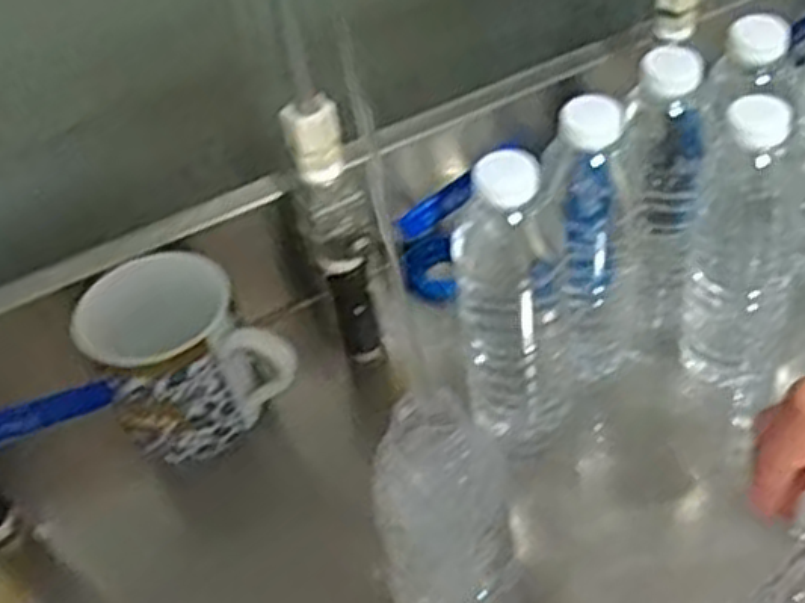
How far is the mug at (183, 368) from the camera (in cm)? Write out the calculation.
Edge pixels: (106, 273), (247, 431)
Physical size ≈ 12.8 cm
Size in the image = √((247 − 106)² + (431 − 273)²) = 212 px
Focal length ≈ 1040 px
Depth = focal length × physical size / size in the image = 1040 × 12.8 / 212 = 62.8 cm
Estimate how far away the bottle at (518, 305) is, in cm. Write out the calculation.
Edge pixels: (494, 150), (529, 457)
Physical size ≈ 17.6 cm
Size in the image = √((529 − 494)² + (457 − 150)²) = 309 px
Depth = focal length × physical size / size in the image = 1040 × 17.6 / 309 = 59.2 cm
